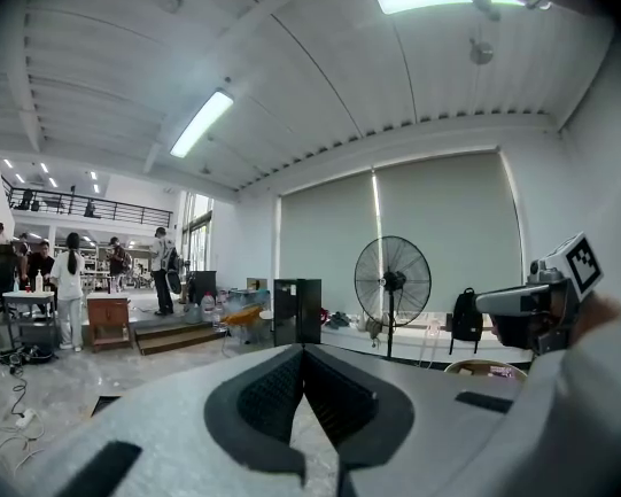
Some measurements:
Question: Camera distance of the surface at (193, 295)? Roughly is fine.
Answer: roughly 297 centimeters

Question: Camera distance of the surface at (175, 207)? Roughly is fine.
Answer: roughly 622 centimeters

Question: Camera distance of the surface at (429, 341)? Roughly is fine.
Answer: roughly 156 centimeters

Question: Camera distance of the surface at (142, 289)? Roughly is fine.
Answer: roughly 488 centimeters

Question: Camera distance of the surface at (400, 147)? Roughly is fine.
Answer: roughly 201 centimeters

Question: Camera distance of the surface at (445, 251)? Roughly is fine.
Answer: roughly 183 centimeters

